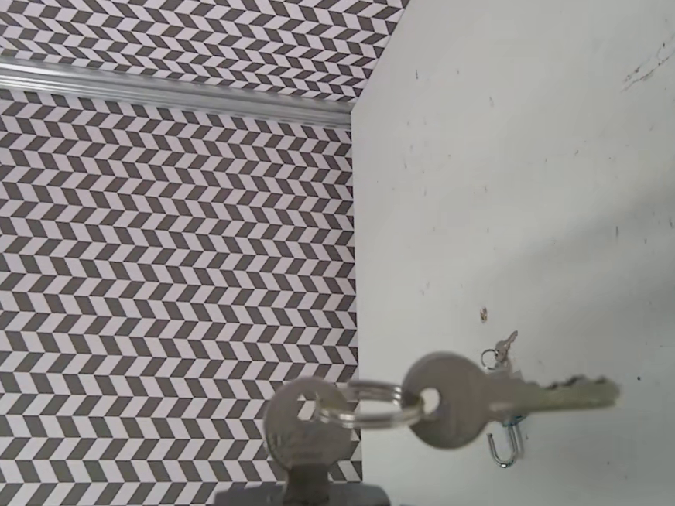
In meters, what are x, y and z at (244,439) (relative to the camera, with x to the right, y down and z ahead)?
(-0.131, 0.245, 0.721)

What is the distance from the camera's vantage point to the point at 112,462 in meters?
0.662

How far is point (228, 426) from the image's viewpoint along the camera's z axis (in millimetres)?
718

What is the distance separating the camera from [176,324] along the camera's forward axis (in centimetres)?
73.2

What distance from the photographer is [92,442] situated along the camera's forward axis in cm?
66.0

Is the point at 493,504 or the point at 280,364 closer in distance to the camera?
the point at 493,504

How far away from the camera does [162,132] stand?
798 mm

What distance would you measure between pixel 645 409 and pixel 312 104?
68.9 centimetres

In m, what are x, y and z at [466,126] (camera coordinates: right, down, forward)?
(0.112, -0.104, 0.460)

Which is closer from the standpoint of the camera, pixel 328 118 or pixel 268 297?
pixel 268 297

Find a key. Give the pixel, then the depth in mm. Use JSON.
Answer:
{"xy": [301, 435], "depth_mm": 93}

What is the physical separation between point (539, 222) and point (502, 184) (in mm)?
53

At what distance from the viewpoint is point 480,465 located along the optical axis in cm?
42.4

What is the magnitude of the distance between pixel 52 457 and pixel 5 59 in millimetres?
546

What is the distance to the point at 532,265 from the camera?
368 mm

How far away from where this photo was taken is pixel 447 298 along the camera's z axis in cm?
48.6

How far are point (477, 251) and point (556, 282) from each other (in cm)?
9.7

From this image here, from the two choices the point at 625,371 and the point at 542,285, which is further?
the point at 542,285

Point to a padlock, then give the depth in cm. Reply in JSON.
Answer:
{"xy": [301, 505], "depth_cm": 8.7}
